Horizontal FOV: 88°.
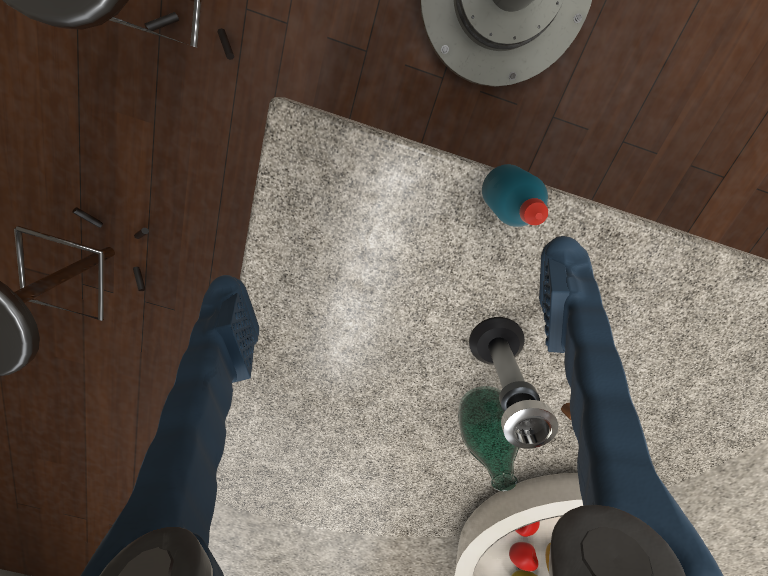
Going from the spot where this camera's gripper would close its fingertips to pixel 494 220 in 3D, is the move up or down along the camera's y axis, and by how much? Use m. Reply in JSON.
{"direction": "up", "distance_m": 0.109}

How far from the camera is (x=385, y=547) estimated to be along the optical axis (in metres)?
1.01

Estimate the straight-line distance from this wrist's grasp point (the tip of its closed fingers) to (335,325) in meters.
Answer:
0.57

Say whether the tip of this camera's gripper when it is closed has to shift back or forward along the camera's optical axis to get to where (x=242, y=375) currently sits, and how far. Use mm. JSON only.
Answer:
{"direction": "back", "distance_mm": 25}

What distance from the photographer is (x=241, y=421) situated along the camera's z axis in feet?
2.79

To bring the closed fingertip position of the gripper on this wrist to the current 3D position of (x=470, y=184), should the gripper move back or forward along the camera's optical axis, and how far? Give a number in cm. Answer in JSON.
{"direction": "forward", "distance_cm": 44.6}

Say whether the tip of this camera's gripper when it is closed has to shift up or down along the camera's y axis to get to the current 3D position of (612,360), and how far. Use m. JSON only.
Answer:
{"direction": "down", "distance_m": 0.018}

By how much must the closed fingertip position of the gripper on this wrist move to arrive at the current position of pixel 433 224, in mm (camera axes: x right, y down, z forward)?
(77, -104, 475)

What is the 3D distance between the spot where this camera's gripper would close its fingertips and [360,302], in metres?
0.54

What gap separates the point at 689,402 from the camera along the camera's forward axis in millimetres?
779

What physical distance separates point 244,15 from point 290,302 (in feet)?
3.85

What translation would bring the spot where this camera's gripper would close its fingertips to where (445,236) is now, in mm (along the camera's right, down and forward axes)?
(98, -85, 483)

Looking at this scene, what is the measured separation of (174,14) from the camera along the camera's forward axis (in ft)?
4.41

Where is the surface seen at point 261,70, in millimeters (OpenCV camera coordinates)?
(-434, -770, 1415)

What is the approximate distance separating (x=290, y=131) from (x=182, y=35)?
1.15m

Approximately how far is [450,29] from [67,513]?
132.40 inches

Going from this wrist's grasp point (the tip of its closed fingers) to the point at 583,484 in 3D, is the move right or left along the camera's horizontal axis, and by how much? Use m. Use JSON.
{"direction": "right", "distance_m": 0.041}

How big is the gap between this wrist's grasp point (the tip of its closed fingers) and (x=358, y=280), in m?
0.53

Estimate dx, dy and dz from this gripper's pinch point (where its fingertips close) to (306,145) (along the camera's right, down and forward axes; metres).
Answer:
(-0.121, -0.217, 0.432)

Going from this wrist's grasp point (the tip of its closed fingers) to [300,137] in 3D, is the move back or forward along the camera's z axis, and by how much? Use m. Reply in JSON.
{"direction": "forward", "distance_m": 0.427}
